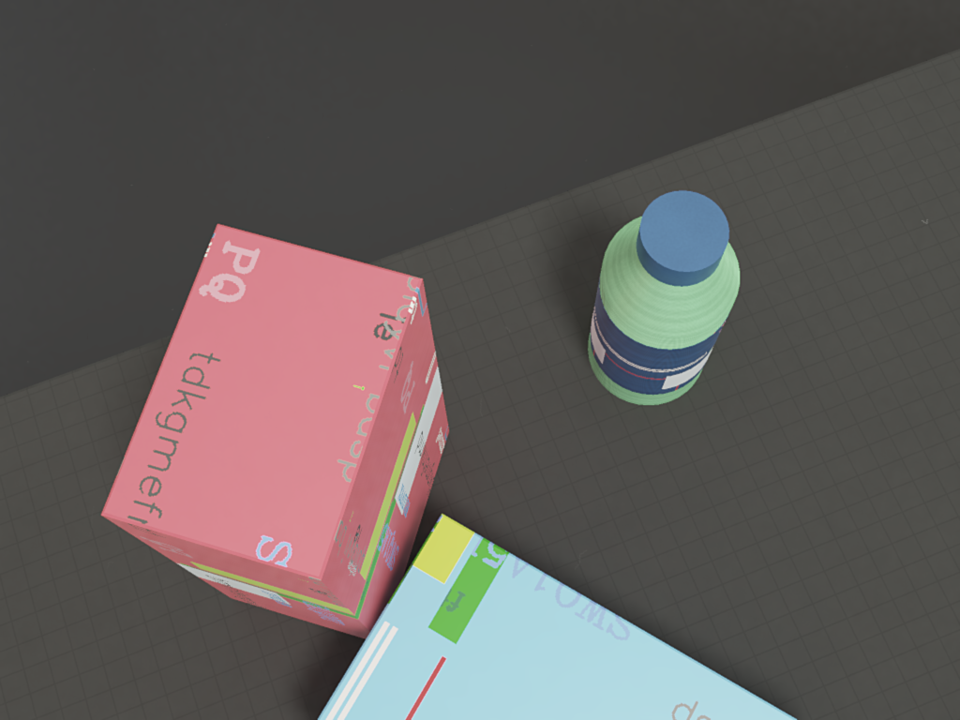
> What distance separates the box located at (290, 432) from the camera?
Roughly 34.2 centimetres
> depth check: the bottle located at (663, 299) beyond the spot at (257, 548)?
Yes
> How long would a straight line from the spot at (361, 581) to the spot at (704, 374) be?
Roughly 19.5 centimetres
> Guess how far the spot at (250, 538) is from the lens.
Roughly 33.2 centimetres
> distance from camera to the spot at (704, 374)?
Roughly 52.0 centimetres
